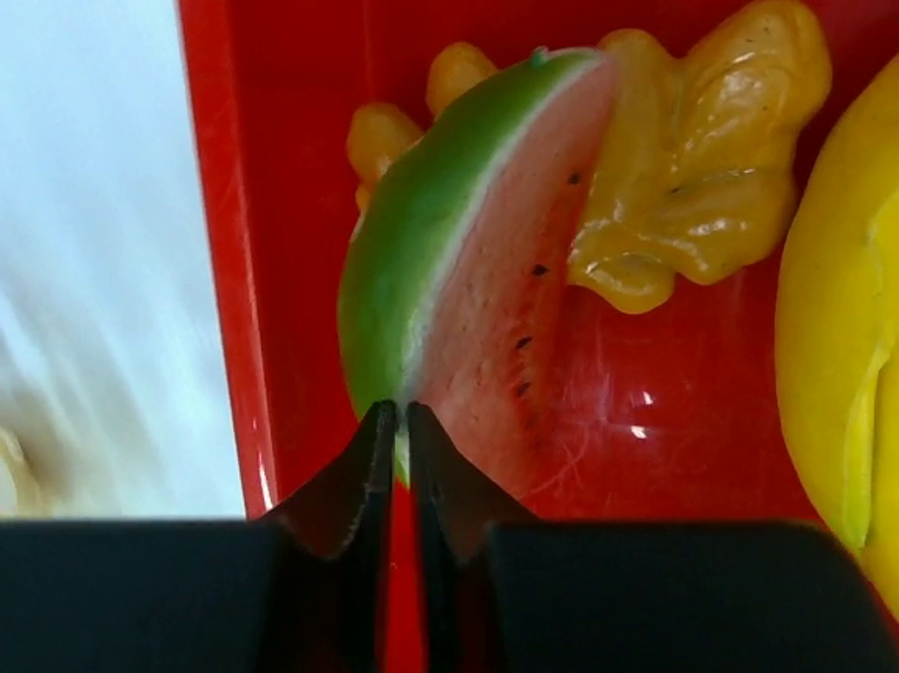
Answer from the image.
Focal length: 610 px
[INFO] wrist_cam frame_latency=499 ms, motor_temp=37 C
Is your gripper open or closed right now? Almost fully closed
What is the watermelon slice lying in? A red tray
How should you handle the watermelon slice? Hold it gently but firmly across its narrow side so the smooth surface doesn't slip.
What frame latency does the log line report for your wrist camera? 499 ms
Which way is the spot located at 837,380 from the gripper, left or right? right
